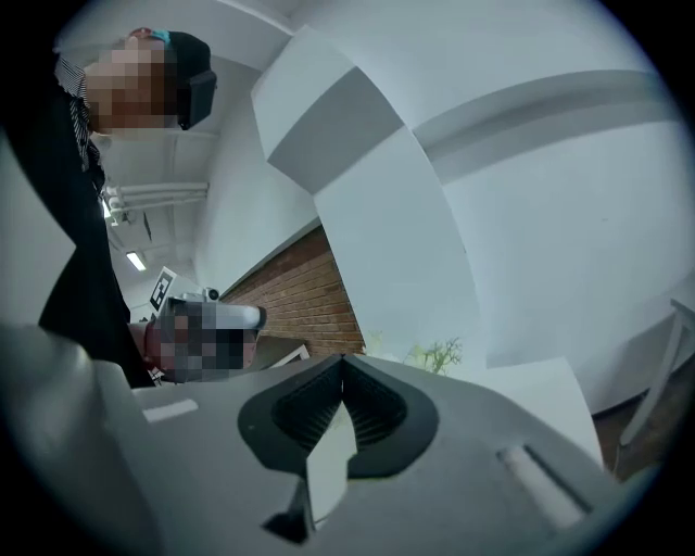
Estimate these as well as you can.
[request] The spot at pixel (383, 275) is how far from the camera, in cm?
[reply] 47.0cm from the camera.
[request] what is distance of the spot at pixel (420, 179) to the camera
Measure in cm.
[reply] 33.3cm from the camera.
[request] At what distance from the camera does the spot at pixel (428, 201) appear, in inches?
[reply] That's 13.3in.
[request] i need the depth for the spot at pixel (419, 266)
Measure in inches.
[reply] Looks like 15.5in.
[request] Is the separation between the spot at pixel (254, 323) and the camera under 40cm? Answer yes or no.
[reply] Yes.
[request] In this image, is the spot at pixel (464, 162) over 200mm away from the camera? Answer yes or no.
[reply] Yes.
